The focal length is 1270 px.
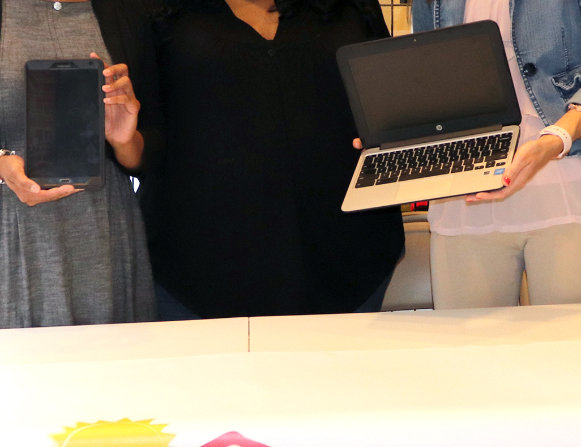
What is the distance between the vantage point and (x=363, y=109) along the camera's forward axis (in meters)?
2.18

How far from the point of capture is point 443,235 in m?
2.31

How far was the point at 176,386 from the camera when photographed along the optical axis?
177 centimetres

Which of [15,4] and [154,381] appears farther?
[15,4]

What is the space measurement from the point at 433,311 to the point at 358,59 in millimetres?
446

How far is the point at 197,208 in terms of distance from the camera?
2.33m

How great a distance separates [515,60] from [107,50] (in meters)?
0.71

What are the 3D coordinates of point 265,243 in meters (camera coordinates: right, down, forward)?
(-0.05, 0.04, 2.33)

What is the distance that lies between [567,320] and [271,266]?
21.7 inches

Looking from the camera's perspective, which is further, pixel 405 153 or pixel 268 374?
pixel 405 153

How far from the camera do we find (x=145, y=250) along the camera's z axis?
2375 mm

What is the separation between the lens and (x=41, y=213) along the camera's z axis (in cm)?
225

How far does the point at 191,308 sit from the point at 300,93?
1.53 feet

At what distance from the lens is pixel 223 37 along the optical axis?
7.57 feet

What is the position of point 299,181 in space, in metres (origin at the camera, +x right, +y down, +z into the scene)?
(0.02, -0.08, 2.32)

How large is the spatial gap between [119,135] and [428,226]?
32.7 inches

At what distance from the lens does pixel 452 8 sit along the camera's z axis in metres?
2.28

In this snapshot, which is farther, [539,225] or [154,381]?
[539,225]

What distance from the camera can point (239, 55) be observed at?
2.29 m

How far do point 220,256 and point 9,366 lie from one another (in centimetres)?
57

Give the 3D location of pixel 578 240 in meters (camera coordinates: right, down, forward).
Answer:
(0.50, 0.03, 2.24)
